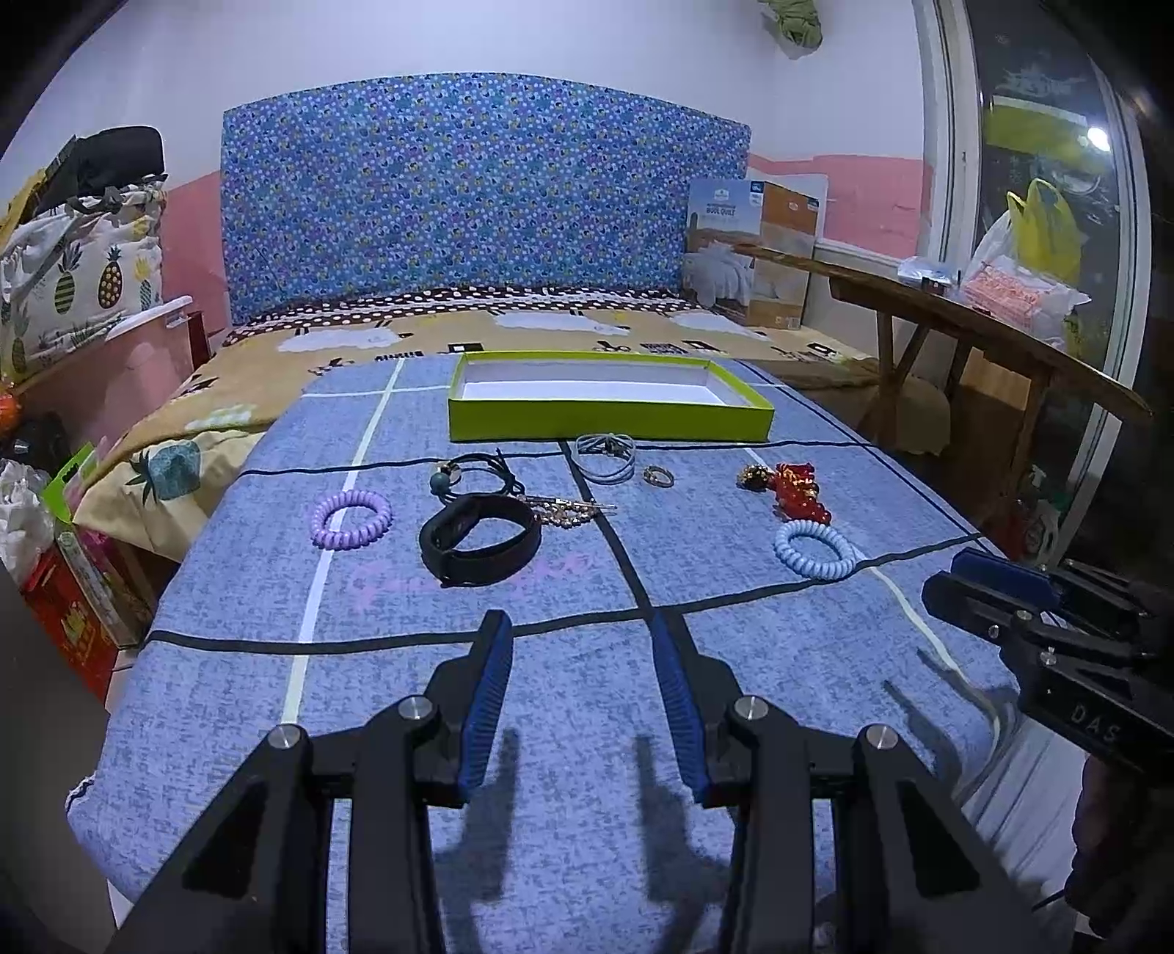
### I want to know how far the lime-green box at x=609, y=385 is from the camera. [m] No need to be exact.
0.47m

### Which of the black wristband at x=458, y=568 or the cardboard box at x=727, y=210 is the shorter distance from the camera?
The black wristband

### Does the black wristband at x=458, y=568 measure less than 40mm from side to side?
No

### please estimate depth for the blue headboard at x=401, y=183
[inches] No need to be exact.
44in

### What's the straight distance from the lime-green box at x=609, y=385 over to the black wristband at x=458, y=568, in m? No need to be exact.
0.32m

